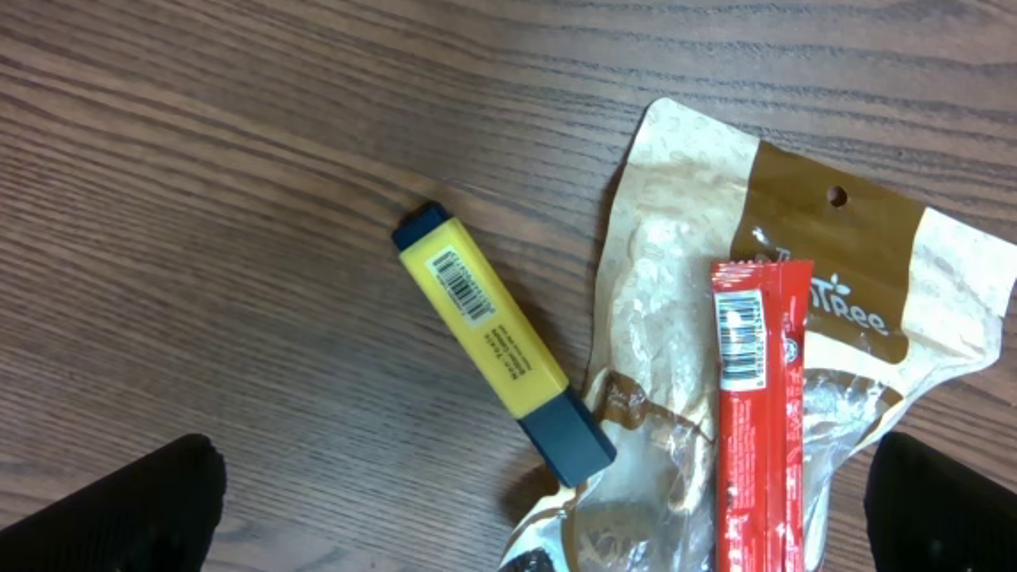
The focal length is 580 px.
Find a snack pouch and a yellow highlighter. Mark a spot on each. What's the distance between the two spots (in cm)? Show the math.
Snack pouch: at (723, 199), depth: about 20.2 cm
Yellow highlighter: at (443, 261), depth: about 20.4 cm
Gap in the image plane: about 10.1 cm
Depth gap = 20.4 - 20.2 = 0.2 cm
Straight-line distance = sqrt(gap in the image plane^2 + depth gap^2) = sqrt(10.1^2 + 0.2^2) = 10.1 cm
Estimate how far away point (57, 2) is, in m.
0.198
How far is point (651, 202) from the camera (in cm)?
20.0
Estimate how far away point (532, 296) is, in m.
0.224
